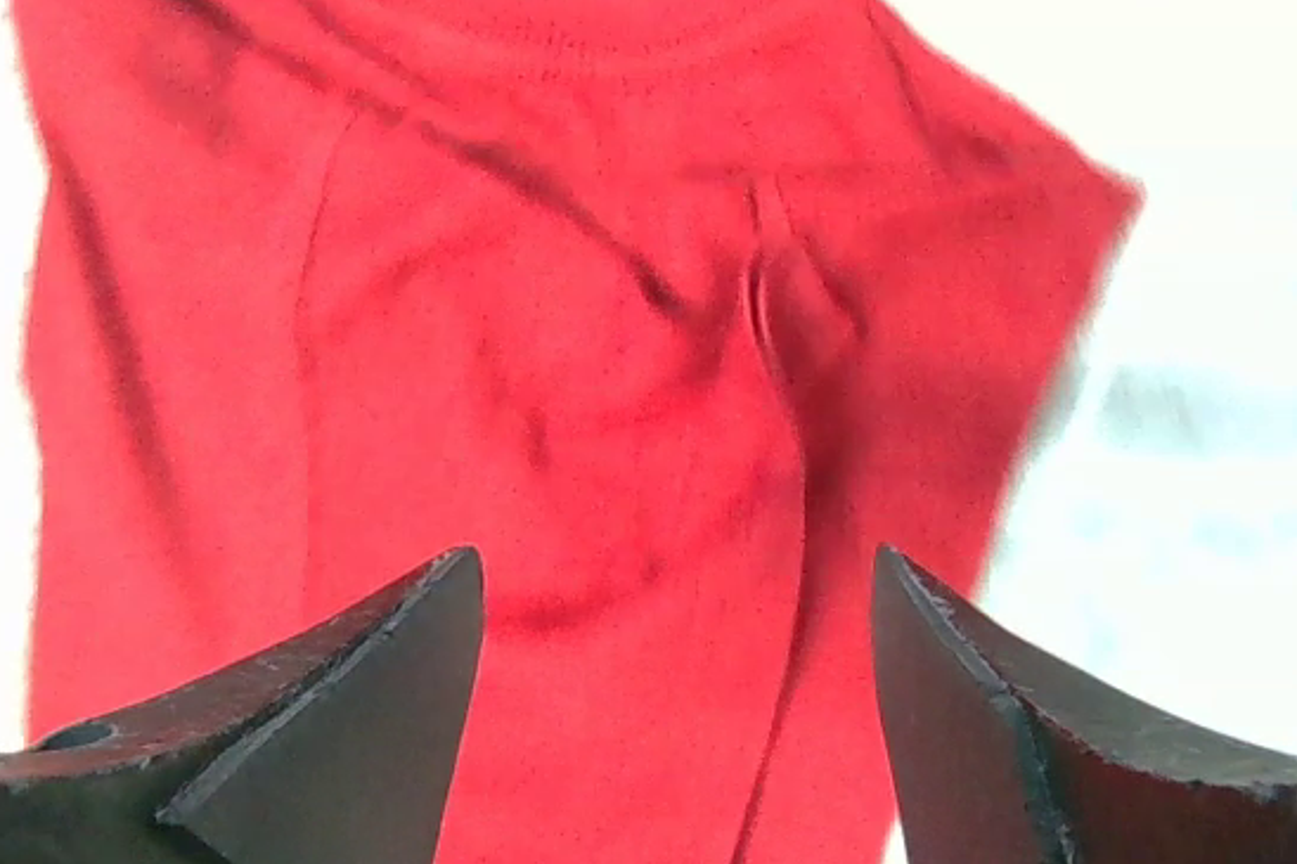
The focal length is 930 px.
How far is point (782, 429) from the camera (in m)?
0.231
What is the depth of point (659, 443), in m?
0.238
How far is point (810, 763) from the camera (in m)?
0.248
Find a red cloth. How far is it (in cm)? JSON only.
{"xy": [673, 289], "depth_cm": 23.0}
